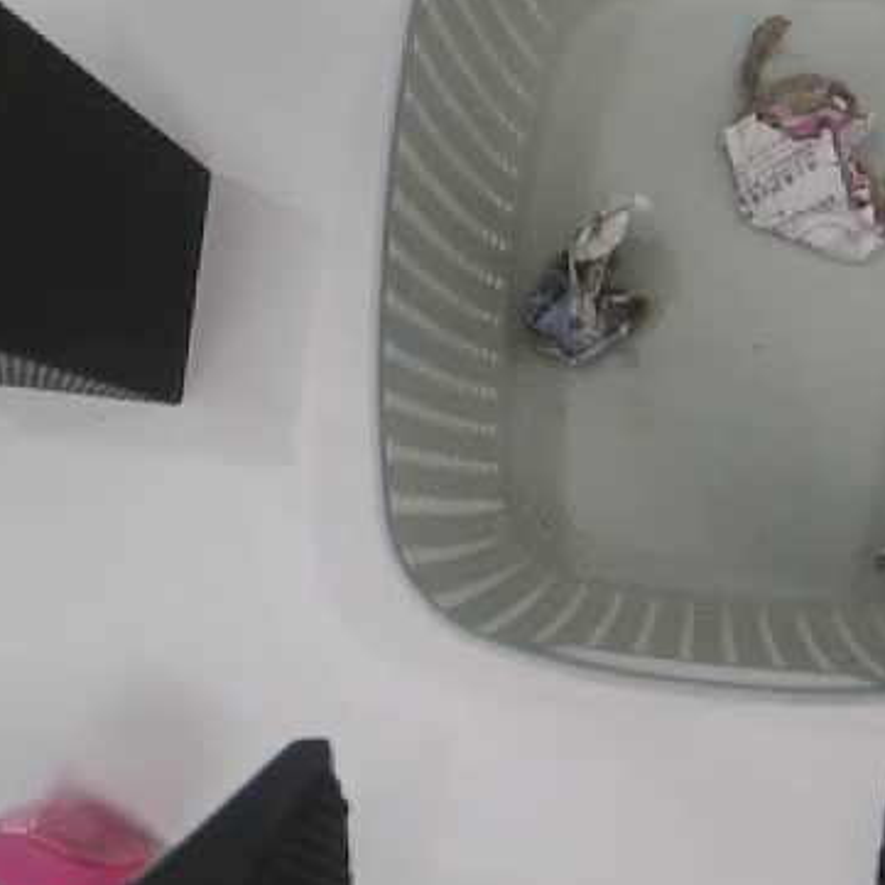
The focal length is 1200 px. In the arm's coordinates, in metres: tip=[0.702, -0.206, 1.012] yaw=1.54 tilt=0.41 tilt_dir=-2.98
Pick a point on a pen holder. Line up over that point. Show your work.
Pen holder: at (6, 207)
Going straight down, the gripper lands at: (656, 597)
Error right in the picture ~ -0.135 m
Error up in the picture ~ 0.088 m
Picture right, in the arm's axes = (cos(yaw), sin(yaw)) = (cos(1.54), sin(1.54)) = (0.031, 1.000)
Picture up, in the arm's axes = (-sin(yaw), cos(yaw)) = (-1.000, 0.031)
Move = error right * picture right + error up * picture up = -0.135 * (0.031, 1.000) + 0.088 * (-1.000, 0.031) = (-0.092, -0.132) m
New position = tip + move = (0.702, -0.206) + (-0.092, -0.132) = (0.610, -0.338) m
Distance to move = sqrt((-0.092)**2 + (-0.132)**2) = 0.161 m
Lined up already (within 0.02 m)? 0.161 >= 0.02, so no
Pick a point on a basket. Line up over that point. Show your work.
Basket: at (442, 341)
Going straight down, the gripper lands at: (656, 597)
Error right in the picture ~ -0.052 m
Error up in the picture ~ 0.065 m
Picture right, in the arm's axes = (cos(yaw), sin(yaw)) = (cos(1.54), sin(1.54)) = (0.031, 1.000)
Picture up, in the arm's axes = (-sin(yaw), cos(yaw)) = (-1.000, 0.031)
Move = error right * picture right + error up * picture up = -0.052 * (0.031, 1.000) + 0.065 * (-1.000, 0.031) = (-0.067, -0.050) m
New position = tip + move = (0.702, -0.206) + (-0.067, -0.050) = (0.635, -0.256) m
Distance to move = sqrt((-0.067)**2 + (-0.050)**2) = 0.084 m
Lined up already (within 0.02 m)? 0.084 >= 0.02, so no
